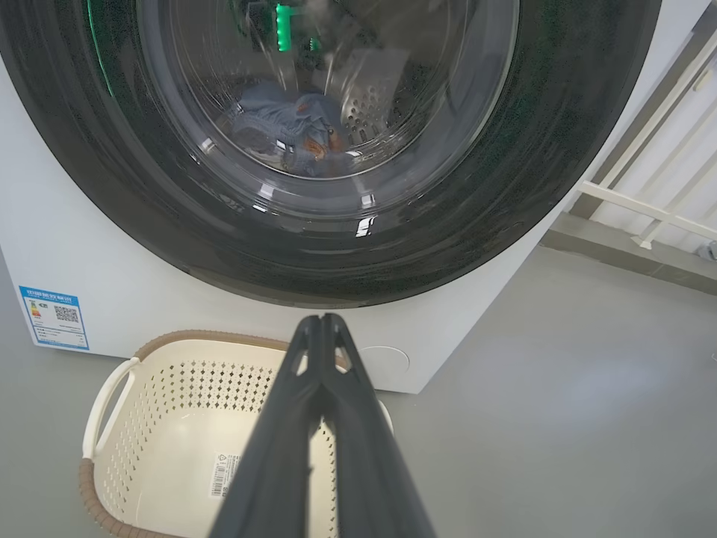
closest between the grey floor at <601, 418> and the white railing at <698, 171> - The grey floor
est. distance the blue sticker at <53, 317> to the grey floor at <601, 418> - 0.912 m
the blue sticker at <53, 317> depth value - 0.399 m
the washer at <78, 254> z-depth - 0.344 m
